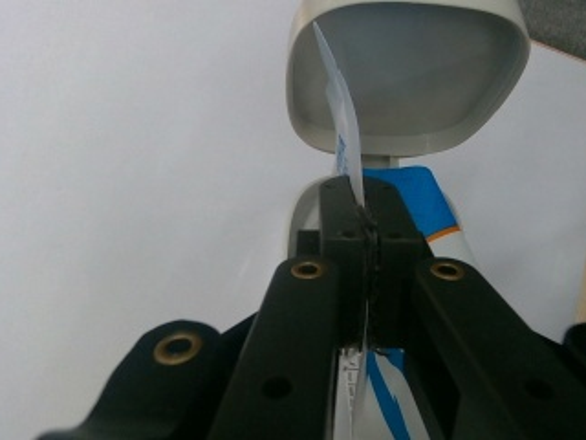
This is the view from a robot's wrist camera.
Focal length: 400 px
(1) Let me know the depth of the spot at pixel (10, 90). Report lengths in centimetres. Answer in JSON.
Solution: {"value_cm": 30.2}
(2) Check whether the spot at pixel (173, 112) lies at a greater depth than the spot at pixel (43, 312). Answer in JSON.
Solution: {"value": true}
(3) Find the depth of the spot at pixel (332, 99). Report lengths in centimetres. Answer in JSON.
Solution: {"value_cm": 13.4}
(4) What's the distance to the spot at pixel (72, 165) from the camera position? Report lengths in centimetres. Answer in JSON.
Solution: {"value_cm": 28.4}
